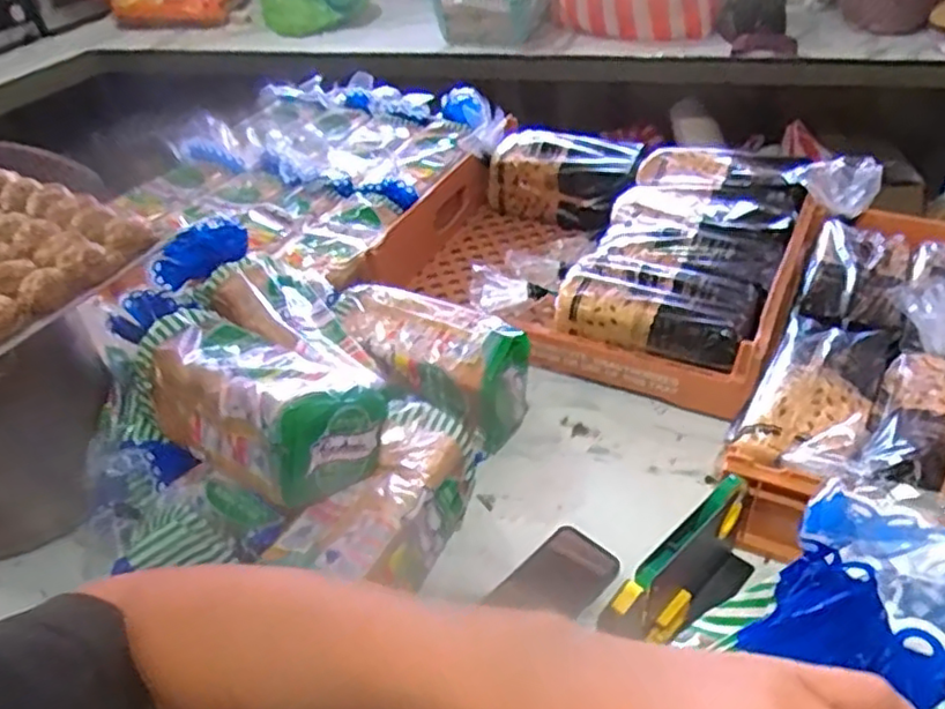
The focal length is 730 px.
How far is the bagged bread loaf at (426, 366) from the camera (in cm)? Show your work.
Endpoints: (345, 289), (524, 418)
Actual size ≈ 27.7 cm
Size in pixels = √((524 - 345)² + (418 - 289)²) = 221 px
Depth = focal length × actual size / size in pixels = 730 × 27.7 / 221 = 91.5 cm
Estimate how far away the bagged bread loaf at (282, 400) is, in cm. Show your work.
Endpoints: (148, 374), (377, 460)
Actual size ≈ 25.4 cm
Size in pixels = √((377 - 148)² + (460 - 374)²) = 245 px
Depth = focal length × actual size / size in pixels = 730 × 25.4 / 245 = 75.7 cm
